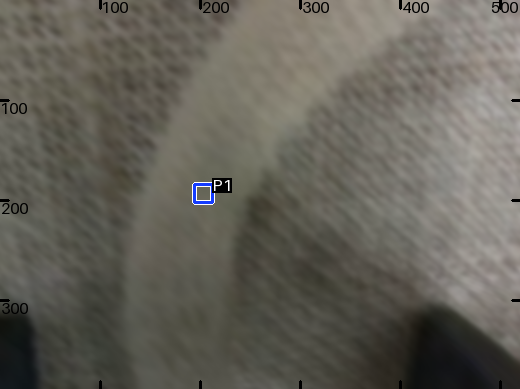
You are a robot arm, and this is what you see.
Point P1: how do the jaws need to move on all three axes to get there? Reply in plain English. The move that takes the tool tip to point P1, in its own frame, is 4 millimetres left, 32 millimetres up and 5 millimetres forward.
